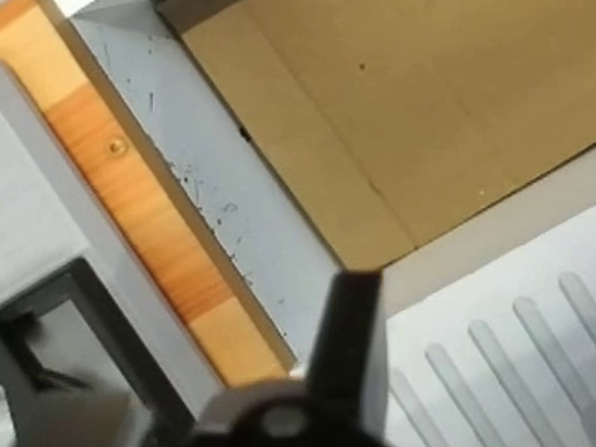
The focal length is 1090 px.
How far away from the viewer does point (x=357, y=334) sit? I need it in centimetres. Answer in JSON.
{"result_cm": 13.6}
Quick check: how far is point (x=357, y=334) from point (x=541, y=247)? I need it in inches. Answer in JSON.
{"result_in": 9.3}
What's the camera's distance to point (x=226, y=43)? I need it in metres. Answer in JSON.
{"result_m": 0.458}
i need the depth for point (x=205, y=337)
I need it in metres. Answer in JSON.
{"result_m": 0.397}
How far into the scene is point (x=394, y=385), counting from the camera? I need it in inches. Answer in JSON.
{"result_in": 14.9}
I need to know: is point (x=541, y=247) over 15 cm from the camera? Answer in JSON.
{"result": true}
